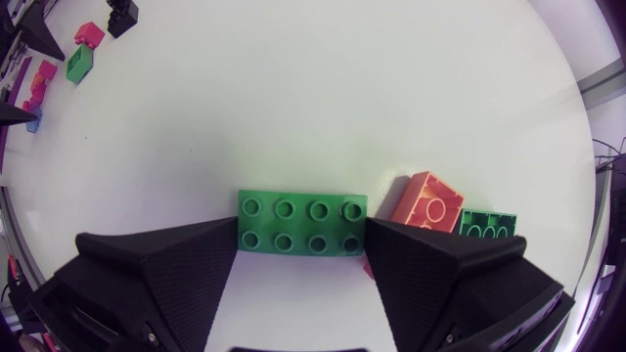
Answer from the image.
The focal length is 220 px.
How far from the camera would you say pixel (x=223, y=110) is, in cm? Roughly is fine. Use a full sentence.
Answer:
The estimated depth of pixel (x=223, y=110) from the camera is 13 centimeters.
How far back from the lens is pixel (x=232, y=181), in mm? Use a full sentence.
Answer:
Seen from the camera, pixel (x=232, y=181) lies at a depth of 126 millimeters.
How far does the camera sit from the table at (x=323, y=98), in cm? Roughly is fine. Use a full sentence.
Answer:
The range from the camera to the table at (x=323, y=98) is 13 centimeters.
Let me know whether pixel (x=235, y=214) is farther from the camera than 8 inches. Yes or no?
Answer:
No.
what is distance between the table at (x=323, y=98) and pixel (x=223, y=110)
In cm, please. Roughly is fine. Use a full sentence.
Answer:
The segment joining the table at (x=323, y=98) and pixel (x=223, y=110) has a length of 6 centimeters.
